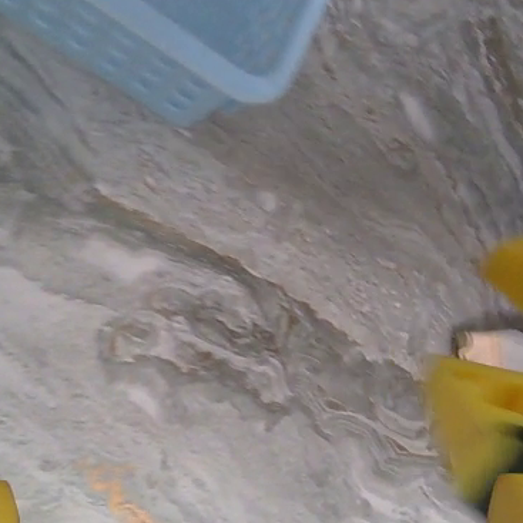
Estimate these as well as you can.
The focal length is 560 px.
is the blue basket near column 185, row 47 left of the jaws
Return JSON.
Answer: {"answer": true}
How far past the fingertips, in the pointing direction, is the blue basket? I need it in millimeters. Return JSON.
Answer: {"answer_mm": 125}
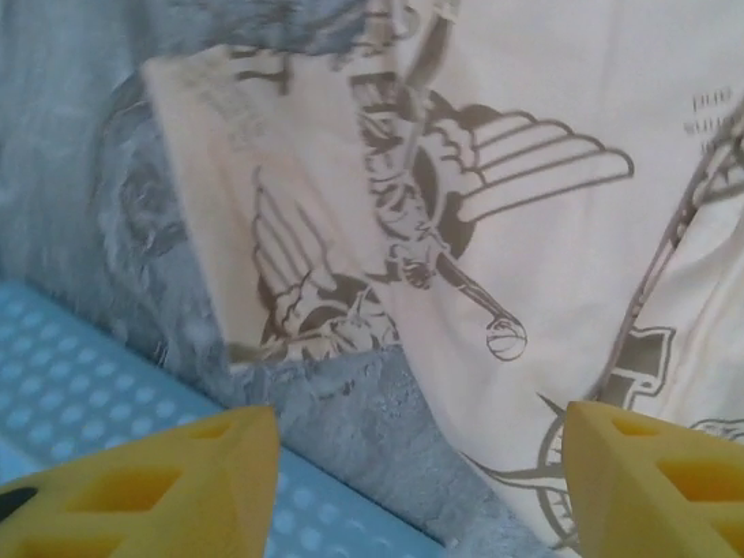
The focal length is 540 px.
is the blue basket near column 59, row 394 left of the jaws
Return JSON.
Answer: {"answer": true}
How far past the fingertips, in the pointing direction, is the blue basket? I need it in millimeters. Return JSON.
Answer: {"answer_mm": 134}
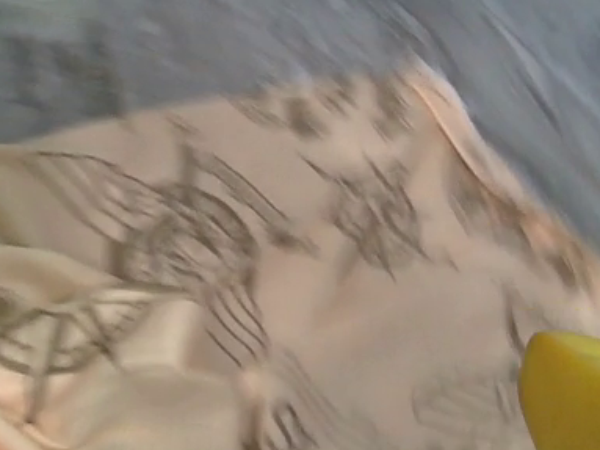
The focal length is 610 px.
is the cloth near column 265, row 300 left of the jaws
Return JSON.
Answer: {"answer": false}
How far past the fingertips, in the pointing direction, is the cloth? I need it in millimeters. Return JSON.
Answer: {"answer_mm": 184}
